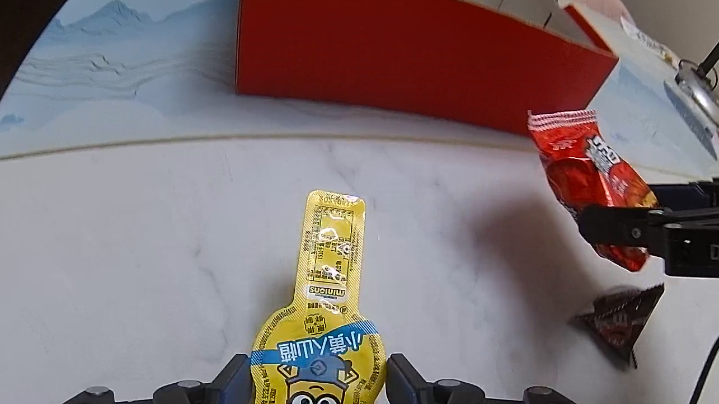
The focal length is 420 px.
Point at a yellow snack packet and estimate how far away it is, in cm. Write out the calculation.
Position in the image: (318, 359)
Endpoints: (257, 335), (378, 335)
Apparent size = 378 - 257 = 121 px
Physical size ≈ 4.6 cm
Distance from the camera = focal length * physical size / apparent size = 420 * 4.6 / 121 = 16.0 cm
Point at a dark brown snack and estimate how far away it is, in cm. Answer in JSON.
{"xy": [617, 321], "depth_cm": 21.4}
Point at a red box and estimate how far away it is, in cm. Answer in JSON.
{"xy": [362, 5], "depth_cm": 21.3}
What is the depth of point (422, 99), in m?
0.284
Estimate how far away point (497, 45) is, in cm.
23.0
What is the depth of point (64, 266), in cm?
19.8
